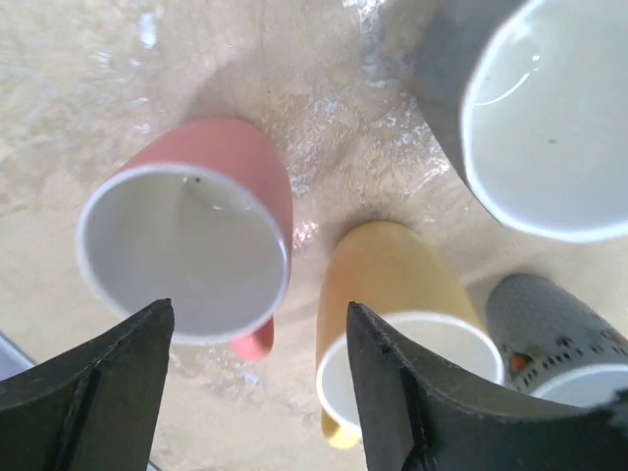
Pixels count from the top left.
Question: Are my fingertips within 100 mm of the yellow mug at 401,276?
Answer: Yes

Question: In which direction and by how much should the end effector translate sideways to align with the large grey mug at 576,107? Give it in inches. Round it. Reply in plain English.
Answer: Lining my fingers up with the large grey mug at 576,107 takes a sideways move of 5 in to the right.

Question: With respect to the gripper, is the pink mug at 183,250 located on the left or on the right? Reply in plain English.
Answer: The pink mug at 183,250 lies to the gripper's left.

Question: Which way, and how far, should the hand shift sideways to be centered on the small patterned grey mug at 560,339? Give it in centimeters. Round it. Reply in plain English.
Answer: Compared with the fingertips, the small patterned grey mug at 560,339 sits off to the side by 15 cm to the right.

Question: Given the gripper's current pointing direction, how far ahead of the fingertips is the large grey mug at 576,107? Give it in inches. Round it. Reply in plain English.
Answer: The axial distance from the jaws to the large grey mug at 576,107 is 3 in.

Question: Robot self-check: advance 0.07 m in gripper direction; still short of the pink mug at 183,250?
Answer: No

